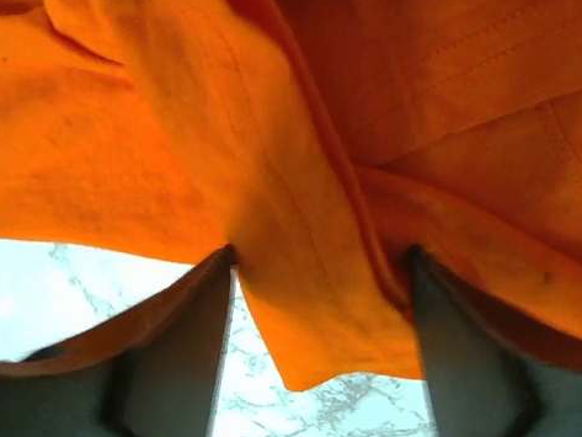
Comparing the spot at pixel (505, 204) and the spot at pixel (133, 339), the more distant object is the spot at pixel (505, 204).
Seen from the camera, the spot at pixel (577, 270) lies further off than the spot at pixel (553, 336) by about 2.0 in.
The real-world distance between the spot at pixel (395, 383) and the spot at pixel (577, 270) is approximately 3.7 in.
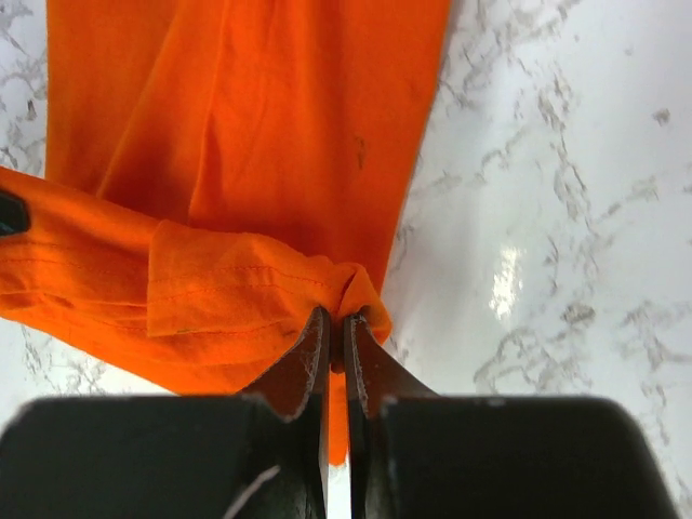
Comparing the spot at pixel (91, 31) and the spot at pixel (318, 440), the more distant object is the spot at pixel (91, 31).
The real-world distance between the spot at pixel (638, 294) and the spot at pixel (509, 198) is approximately 2.5 in.
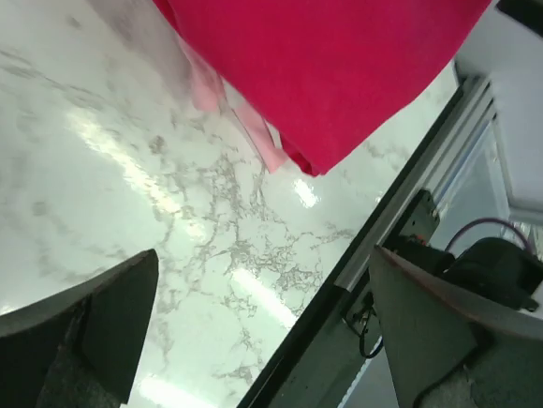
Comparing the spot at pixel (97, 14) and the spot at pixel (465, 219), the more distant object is the spot at pixel (465, 219).
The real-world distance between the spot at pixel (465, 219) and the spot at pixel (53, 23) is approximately 22.6 in.
